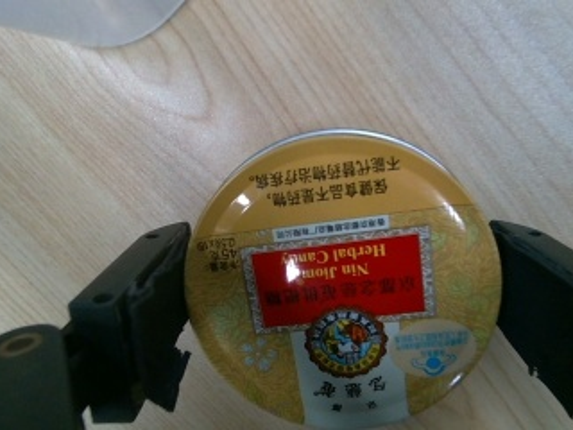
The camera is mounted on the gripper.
The surface at (61, 412): more than 20 millimetres from the lens or not? Return a boolean.
Answer: true
please estimate depth for the surface at (124, 411)
(Unit: millimetres) Digits only.
Answer: 66
Between the surface at (201, 396) and the surface at (491, 88), what's closest to the camera?
Answer: surface at (491, 88)
Checking: how far is the gold candy tin near (341, 285) from my camera right now, in millimetres? Digits only.
Answer: 71
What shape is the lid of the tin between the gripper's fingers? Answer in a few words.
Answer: Round, like a disc
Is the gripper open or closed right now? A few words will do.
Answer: Open, around the tin
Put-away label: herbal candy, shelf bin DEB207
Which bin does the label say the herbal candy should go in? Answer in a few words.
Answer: Bin DEB207
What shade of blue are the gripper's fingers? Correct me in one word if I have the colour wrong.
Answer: Black
